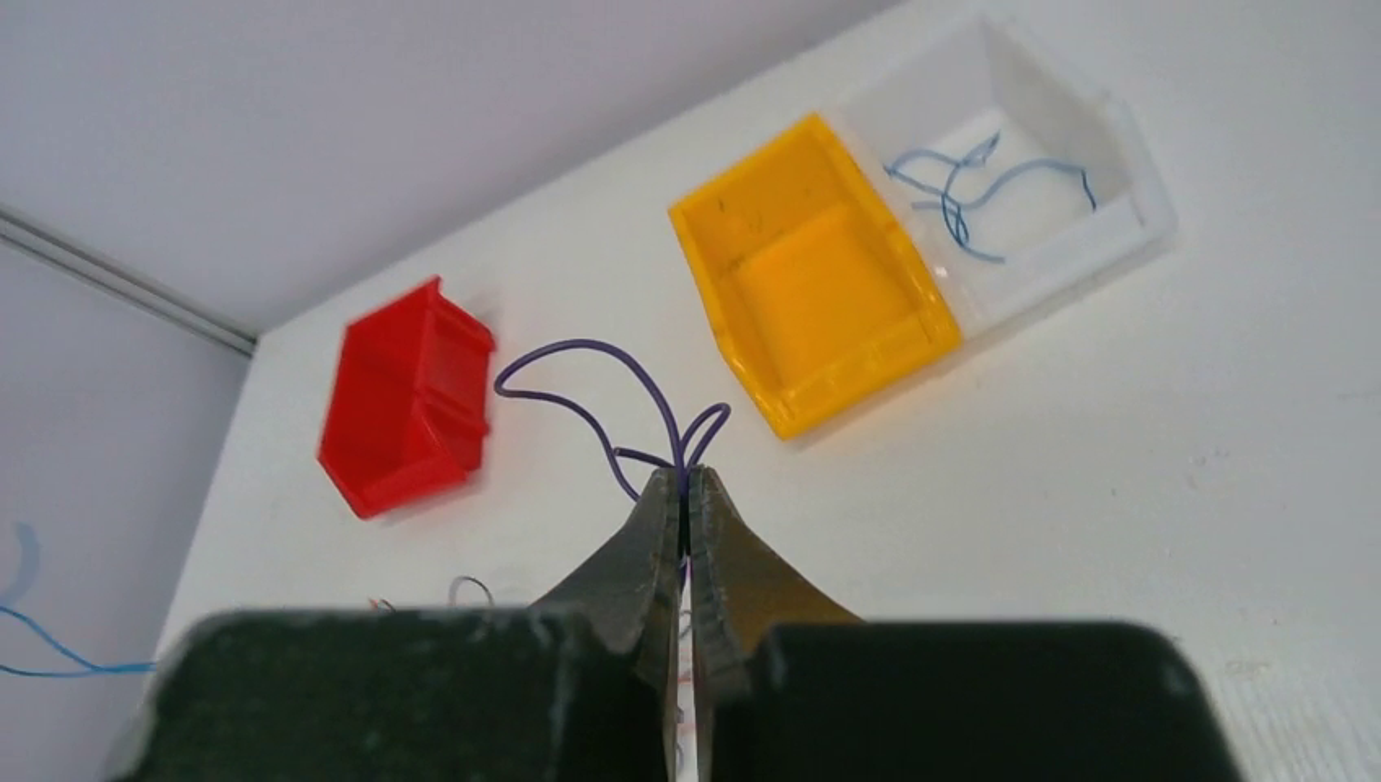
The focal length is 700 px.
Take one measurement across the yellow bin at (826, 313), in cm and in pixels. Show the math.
True size ≈ 12.2 cm
Opposite edges: (716, 340), (896, 222)
Size in pixels = √((896 - 716)² + (340 - 222)²) = 215 px
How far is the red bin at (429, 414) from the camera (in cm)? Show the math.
True size ≈ 19.9 cm
Opposite edges: (388, 508), (438, 279)
Size in pixels = √((438 - 388)² + (508 - 279)²) = 234 px
Distance = focal length · true size / size in pixels = 700 · 19.9 / 234 = 59.5 cm
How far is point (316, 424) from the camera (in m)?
0.744
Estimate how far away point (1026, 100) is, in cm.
43.1
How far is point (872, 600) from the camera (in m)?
0.385
